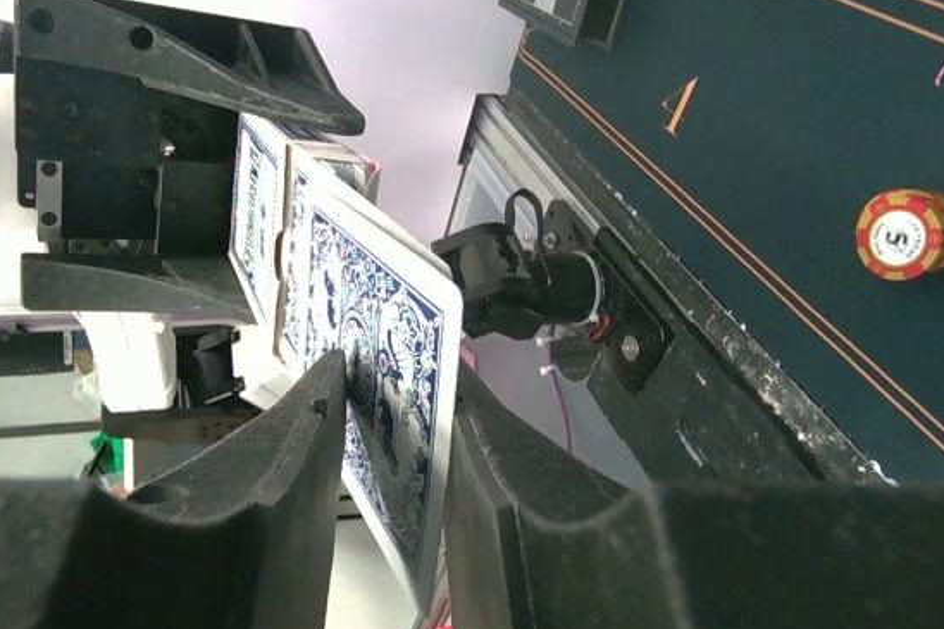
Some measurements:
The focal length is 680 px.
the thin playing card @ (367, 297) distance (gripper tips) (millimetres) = 21
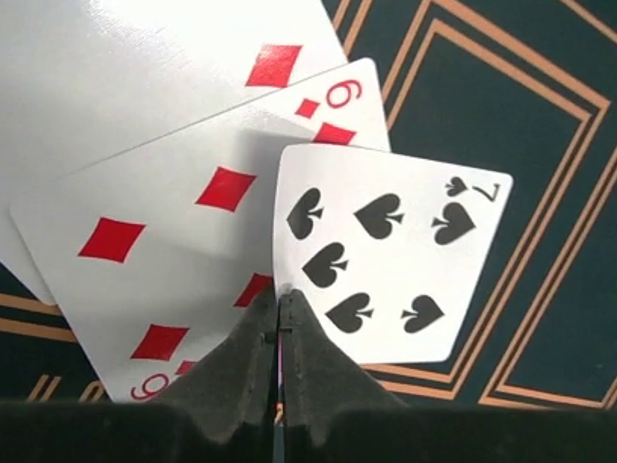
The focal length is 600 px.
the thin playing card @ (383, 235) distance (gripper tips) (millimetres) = 35
